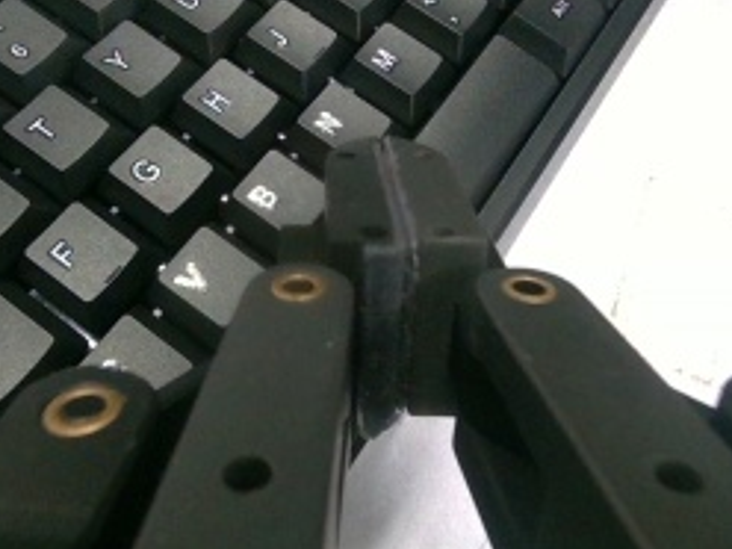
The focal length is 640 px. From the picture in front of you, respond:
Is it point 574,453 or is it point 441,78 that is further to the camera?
point 441,78

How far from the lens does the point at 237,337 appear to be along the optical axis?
2.70 inches

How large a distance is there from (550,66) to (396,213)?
68 millimetres

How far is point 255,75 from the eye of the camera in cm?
12.0

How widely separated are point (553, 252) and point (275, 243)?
0.062m

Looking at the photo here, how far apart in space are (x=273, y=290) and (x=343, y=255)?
0.034ft

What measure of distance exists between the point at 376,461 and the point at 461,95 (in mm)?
70

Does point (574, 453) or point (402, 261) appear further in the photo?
point (402, 261)

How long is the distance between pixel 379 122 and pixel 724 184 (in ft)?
0.281

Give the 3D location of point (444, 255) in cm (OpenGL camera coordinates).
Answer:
(1.0, 0.2, -8.0)

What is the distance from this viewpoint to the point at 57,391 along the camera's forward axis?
0.062 m

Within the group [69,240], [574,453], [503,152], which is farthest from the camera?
[503,152]

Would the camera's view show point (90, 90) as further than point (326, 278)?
Yes

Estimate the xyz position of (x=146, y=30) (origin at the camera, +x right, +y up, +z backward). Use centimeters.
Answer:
(-4.2, 4.7, -12.0)

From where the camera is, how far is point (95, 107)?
11.2cm

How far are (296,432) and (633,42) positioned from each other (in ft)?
0.477

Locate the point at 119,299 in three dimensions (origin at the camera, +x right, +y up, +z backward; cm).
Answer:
(-4.0, -0.4, -10.1)

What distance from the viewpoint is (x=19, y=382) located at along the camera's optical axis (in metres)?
0.092

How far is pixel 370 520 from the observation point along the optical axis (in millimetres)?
111

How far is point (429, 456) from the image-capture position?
117 mm

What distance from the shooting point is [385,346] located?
0.273 feet

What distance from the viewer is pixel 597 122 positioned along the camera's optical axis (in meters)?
0.150

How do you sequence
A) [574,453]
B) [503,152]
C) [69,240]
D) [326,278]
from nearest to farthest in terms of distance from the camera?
1. [574,453]
2. [326,278]
3. [69,240]
4. [503,152]
